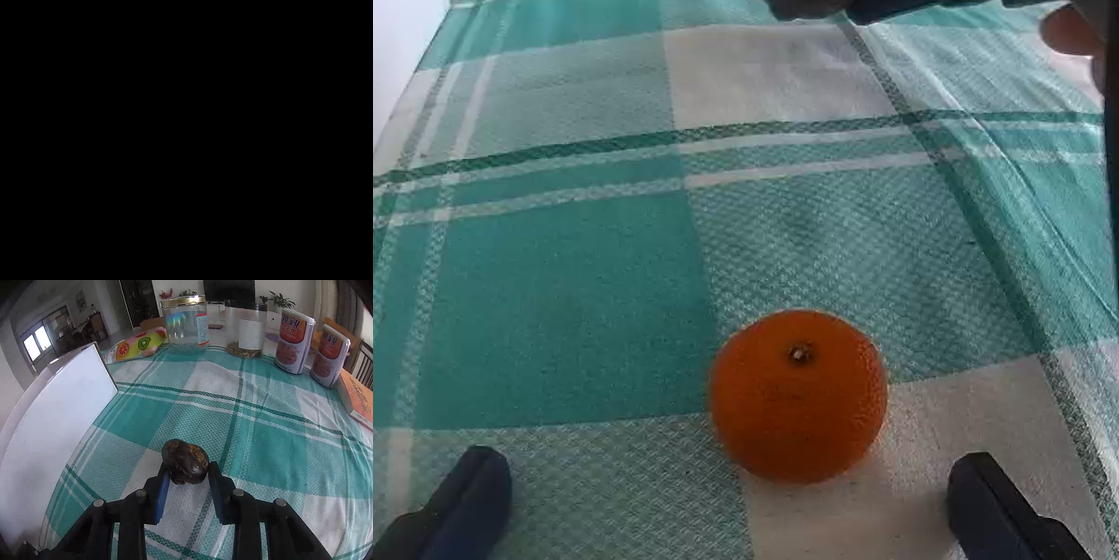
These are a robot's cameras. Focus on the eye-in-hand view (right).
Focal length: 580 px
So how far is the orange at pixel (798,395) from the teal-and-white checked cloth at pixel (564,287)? Roughly 7.3 centimetres
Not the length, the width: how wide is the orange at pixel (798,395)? Roughly 3.4 centimetres
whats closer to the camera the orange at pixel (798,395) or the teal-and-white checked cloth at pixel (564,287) The orange
